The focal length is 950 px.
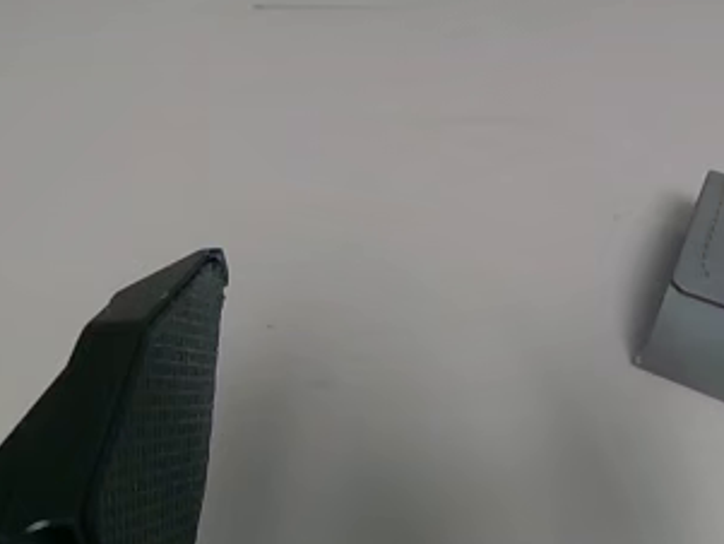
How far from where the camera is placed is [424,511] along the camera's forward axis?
20.1 cm

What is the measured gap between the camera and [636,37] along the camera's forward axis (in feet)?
1.111

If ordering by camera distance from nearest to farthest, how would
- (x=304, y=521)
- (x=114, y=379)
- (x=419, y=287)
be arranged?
(x=114, y=379) < (x=304, y=521) < (x=419, y=287)

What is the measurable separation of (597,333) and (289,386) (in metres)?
0.079

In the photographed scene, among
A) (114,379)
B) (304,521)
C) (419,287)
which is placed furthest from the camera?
(419,287)

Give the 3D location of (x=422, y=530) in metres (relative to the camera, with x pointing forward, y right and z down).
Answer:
(0.198, 0.013, 0.053)

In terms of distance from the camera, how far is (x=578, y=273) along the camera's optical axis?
252 millimetres

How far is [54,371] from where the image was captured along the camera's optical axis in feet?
0.726

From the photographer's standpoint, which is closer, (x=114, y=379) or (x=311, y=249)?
(x=114, y=379)

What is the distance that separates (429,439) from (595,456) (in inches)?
1.48

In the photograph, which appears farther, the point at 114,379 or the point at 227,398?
the point at 227,398

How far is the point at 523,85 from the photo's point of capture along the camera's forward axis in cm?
31.3

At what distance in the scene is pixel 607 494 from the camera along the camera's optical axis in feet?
0.675

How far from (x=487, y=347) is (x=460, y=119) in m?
0.093

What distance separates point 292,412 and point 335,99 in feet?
0.395

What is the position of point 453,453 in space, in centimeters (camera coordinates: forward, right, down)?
(21.1, 2.0, 4.0)

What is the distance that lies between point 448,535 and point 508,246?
89 millimetres

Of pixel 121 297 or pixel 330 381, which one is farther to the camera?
pixel 330 381

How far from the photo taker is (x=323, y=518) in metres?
0.199

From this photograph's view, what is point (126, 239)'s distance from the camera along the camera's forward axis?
0.828 feet

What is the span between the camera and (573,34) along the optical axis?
1.107 feet

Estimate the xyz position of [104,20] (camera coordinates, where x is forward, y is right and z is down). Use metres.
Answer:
(0.324, -0.087, -0.086)

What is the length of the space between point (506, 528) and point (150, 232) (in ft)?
0.396
